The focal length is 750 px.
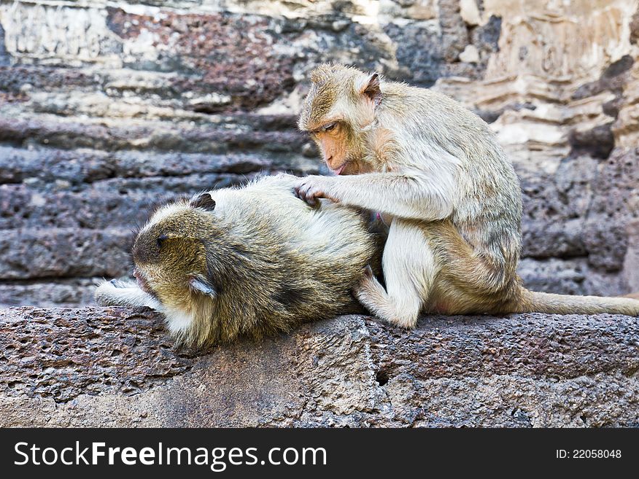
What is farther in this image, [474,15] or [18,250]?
[474,15]

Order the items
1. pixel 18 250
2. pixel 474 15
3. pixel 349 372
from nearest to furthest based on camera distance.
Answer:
pixel 349 372
pixel 18 250
pixel 474 15

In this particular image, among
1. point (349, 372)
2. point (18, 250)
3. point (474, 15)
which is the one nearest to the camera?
point (349, 372)

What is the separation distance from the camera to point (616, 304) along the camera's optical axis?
153 inches

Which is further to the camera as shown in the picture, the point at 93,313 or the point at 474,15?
the point at 474,15

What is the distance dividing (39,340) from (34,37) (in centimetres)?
312

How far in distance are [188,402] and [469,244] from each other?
1.43 metres

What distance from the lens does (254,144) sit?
562 centimetres

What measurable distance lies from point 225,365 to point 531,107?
155 inches

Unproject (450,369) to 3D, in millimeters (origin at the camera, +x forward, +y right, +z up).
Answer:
(3260, 573, -568)

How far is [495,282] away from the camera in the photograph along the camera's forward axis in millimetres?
3469

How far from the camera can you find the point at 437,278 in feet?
11.0

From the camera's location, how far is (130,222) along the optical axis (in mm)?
5211

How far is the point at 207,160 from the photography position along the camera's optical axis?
17.9 feet

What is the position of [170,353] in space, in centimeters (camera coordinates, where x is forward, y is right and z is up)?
(320, -64, -49)

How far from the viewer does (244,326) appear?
3164 millimetres

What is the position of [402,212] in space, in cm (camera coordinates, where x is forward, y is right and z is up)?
(326, 36, 12)

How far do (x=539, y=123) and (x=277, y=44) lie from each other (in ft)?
7.35

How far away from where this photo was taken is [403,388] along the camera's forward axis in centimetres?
317

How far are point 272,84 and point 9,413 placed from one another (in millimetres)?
3529

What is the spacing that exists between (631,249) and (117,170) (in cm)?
384

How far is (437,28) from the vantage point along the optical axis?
6.30m
